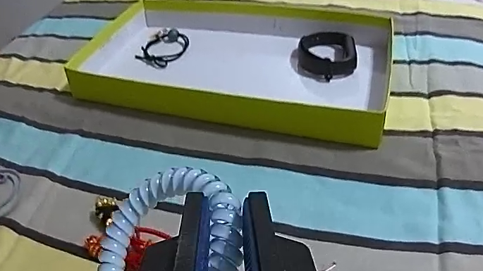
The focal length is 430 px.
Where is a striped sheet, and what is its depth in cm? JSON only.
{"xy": [445, 217], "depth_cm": 24.5}
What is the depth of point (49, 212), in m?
0.290
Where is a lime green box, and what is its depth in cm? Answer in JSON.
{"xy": [242, 46], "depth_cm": 44.2}
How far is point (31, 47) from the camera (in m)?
0.503
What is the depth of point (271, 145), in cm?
32.2
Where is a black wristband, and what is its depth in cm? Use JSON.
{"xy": [343, 65], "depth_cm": 37.1}
